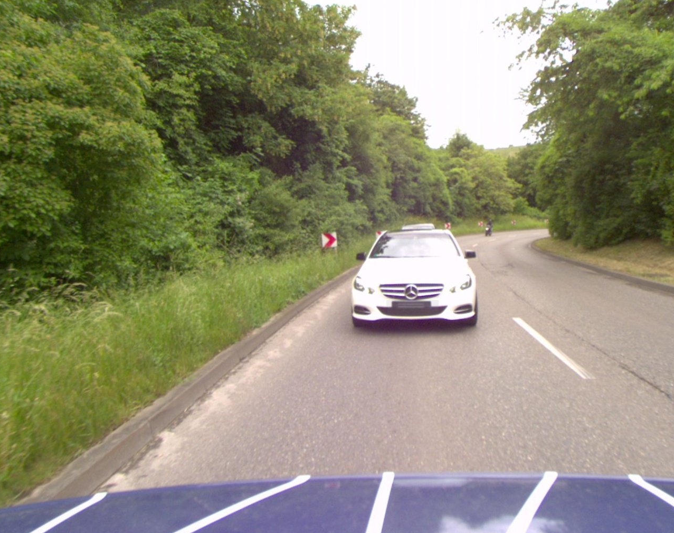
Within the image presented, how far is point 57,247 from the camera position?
6.63 m

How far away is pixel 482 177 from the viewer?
58767 millimetres

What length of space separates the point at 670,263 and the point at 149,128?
1410 cm

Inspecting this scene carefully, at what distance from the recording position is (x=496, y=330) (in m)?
7.21

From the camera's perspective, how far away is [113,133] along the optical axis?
6.22 m

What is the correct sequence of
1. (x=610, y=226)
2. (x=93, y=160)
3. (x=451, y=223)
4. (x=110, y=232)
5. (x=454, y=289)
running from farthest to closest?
1. (x=451, y=223)
2. (x=610, y=226)
3. (x=110, y=232)
4. (x=454, y=289)
5. (x=93, y=160)

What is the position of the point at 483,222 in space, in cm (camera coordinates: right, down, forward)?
(1693, -495, 5264)

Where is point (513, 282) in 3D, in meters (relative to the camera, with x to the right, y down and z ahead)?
(4.81, 0.44, 12.50)

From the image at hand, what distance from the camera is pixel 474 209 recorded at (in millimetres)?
55918

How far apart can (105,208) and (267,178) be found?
960cm

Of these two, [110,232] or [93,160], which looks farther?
[110,232]

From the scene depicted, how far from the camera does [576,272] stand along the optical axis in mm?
14265

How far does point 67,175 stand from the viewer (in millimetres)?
6882

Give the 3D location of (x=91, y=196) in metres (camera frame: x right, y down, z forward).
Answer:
(-3.40, -1.00, 7.17)

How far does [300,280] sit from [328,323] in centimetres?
228

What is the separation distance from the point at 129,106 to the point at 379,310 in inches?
170

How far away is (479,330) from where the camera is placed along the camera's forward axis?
7.21 meters

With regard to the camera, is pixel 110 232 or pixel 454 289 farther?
pixel 110 232

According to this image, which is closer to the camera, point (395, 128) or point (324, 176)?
point (324, 176)

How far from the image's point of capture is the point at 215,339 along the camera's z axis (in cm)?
598

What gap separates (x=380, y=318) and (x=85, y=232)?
14.5ft

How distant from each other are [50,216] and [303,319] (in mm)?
4308

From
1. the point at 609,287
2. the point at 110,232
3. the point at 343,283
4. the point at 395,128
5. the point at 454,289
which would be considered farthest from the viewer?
the point at 395,128
